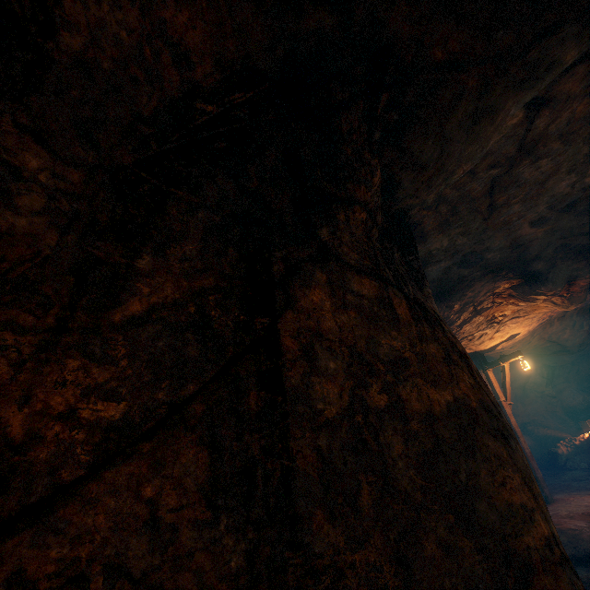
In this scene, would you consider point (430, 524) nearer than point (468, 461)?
Yes

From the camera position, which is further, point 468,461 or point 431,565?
point 468,461

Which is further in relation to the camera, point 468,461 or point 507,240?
point 507,240

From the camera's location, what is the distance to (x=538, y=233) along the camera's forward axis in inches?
222

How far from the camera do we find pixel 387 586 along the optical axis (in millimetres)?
1432

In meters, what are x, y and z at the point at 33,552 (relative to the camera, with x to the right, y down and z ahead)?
(-0.84, 0.83, 0.95)

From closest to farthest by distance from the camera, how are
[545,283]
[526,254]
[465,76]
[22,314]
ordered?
[22,314]
[465,76]
[526,254]
[545,283]

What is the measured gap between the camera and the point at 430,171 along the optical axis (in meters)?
2.94

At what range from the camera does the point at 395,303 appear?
7.50ft

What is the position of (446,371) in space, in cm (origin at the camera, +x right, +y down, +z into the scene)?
(114, 57, 222)

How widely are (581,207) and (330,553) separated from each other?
668cm

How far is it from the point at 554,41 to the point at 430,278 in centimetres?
468

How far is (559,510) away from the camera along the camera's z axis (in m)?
7.69

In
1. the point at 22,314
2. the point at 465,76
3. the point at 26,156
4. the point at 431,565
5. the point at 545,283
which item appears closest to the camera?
the point at 22,314

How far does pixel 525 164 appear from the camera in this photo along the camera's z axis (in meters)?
4.12

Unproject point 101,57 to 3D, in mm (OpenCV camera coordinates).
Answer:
(-896, -1101, 1368)

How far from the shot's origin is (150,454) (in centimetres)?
125

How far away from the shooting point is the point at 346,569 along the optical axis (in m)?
1.40

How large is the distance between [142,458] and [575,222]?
7393mm

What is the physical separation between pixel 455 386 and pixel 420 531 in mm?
980

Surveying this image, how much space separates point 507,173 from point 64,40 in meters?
5.02

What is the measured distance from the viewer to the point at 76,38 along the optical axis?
4.19 ft

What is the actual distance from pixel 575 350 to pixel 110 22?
1703 cm
